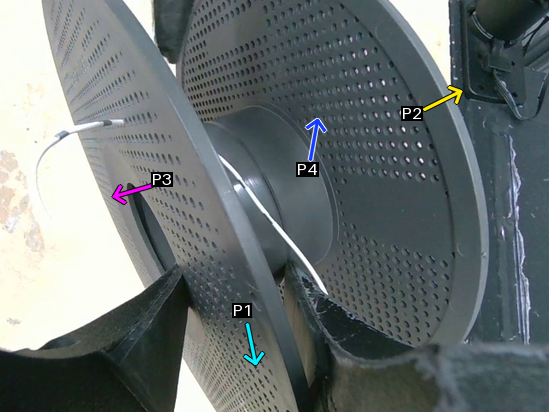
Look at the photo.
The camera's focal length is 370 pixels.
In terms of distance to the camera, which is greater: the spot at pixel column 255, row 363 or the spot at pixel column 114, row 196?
The spot at pixel column 114, row 196.
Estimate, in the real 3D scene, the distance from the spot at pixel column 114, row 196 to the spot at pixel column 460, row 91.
15.2 in.
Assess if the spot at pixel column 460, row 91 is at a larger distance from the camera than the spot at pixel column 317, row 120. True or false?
True.
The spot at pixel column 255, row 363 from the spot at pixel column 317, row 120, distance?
3.3 in.
